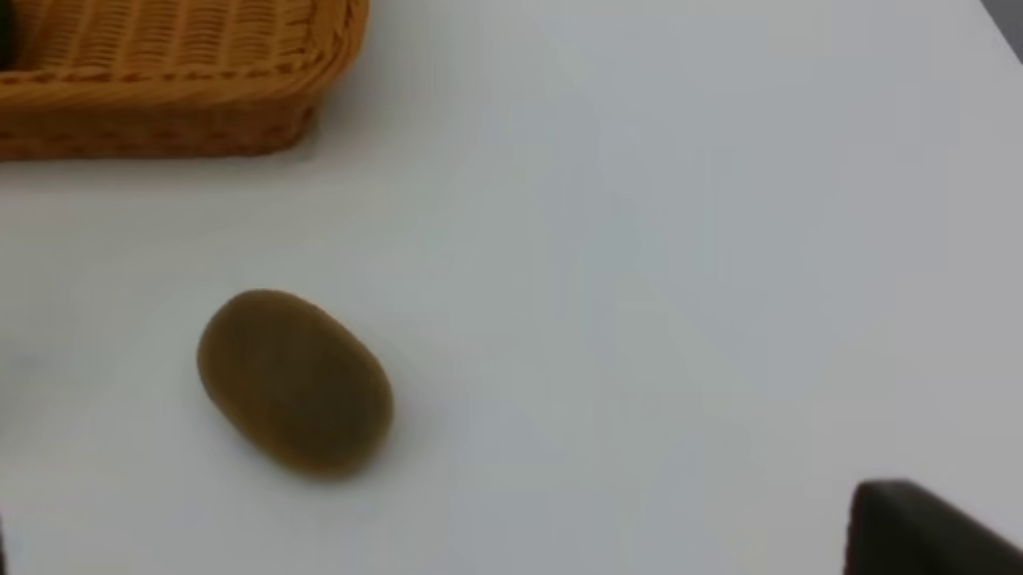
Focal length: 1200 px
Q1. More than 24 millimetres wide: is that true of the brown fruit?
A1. Yes.

